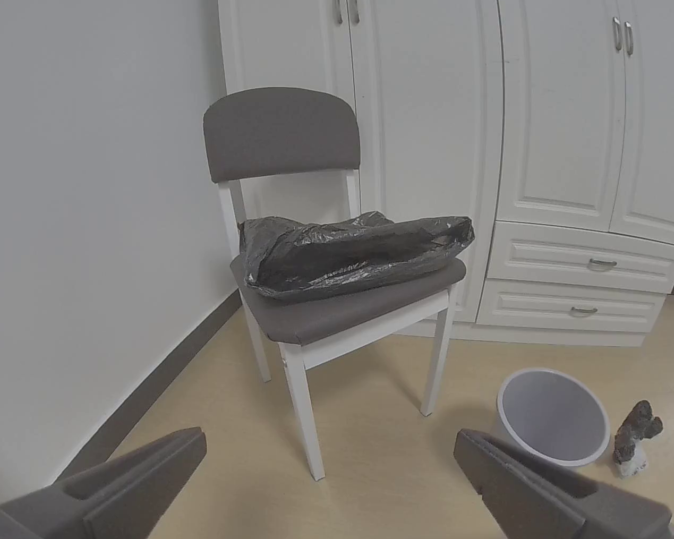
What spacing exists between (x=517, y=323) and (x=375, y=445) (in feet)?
2.129

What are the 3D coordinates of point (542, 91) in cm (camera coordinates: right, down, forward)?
(54.8, -49.1, 57.0)

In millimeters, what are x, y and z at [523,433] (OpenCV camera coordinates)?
(447, 373, 506)

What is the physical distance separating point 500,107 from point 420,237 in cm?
53.1

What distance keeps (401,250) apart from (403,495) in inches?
20.29

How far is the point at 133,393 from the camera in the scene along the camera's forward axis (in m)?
0.643

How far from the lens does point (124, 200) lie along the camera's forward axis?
2.133 feet

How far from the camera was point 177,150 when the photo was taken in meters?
0.846

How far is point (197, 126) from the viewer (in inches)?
36.88

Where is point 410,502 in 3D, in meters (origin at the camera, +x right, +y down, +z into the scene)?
(0.162, 0.486, 0.449)

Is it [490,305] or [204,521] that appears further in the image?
[490,305]

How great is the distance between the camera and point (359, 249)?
0.386m

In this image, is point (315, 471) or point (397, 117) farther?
point (397, 117)

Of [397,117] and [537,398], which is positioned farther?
[397,117]

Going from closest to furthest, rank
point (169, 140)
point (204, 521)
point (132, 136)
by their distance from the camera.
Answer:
point (204, 521)
point (132, 136)
point (169, 140)

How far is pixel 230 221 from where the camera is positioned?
0.616 metres

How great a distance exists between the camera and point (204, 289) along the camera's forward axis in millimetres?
1030

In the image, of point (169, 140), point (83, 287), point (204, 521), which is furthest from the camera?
point (169, 140)

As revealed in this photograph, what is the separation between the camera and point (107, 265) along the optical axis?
60.2 centimetres

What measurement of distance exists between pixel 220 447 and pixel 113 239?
0.634m

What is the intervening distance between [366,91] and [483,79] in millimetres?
312

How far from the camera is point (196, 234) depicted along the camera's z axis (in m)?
0.979

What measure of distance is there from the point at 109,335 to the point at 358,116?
0.913m
